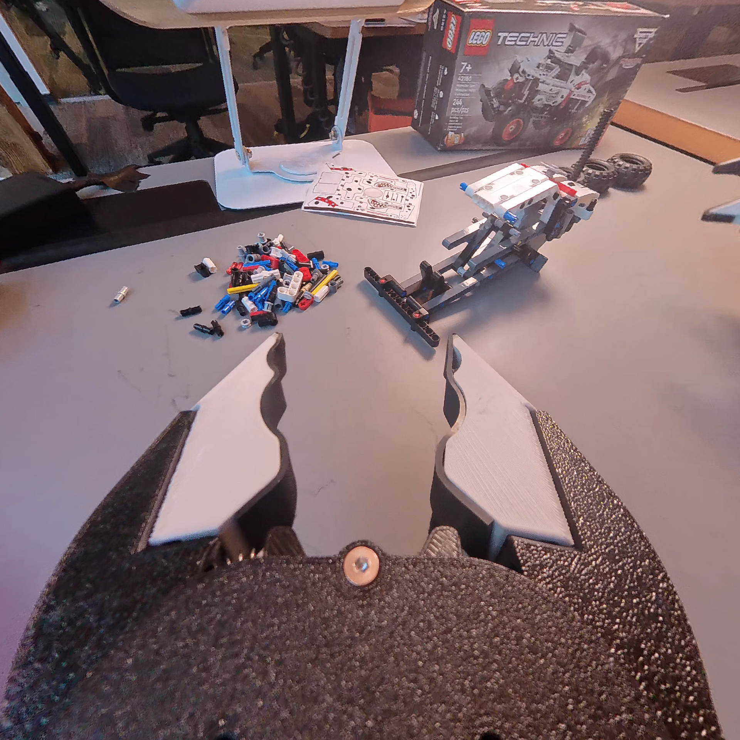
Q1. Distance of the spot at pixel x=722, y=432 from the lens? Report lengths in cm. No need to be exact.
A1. 21

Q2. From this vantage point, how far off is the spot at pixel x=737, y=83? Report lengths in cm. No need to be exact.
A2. 63

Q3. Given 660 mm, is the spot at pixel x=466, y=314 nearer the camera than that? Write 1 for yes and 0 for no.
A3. 1

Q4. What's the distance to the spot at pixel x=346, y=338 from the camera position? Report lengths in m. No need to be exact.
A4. 0.25

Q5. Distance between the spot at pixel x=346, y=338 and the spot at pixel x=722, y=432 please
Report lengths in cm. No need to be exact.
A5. 27

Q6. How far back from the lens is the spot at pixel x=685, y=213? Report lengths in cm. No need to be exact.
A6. 38

